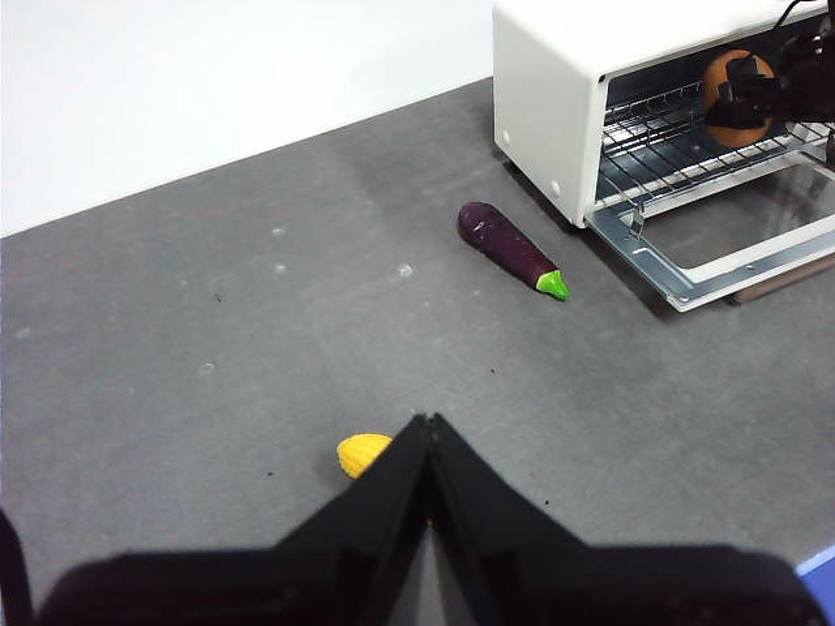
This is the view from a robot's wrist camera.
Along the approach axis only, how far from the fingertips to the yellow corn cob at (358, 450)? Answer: 0.299 meters
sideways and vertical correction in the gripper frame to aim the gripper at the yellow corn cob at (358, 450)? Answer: Left 0.056 meters; down 0.197 meters
